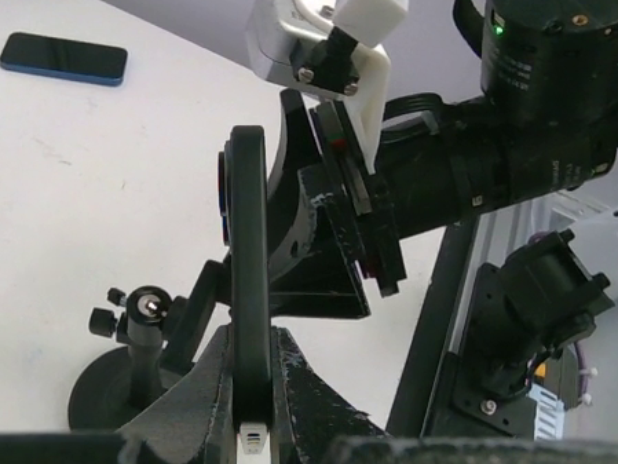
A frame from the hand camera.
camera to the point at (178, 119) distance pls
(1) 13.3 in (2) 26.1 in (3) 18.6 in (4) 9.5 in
2
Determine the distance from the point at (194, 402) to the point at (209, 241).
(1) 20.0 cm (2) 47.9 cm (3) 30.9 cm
2
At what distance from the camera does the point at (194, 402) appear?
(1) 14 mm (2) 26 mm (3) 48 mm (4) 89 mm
4
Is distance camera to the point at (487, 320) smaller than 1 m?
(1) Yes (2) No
1
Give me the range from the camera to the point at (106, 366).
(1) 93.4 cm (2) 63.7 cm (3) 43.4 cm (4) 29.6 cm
3
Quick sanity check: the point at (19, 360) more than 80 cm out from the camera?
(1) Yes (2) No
2
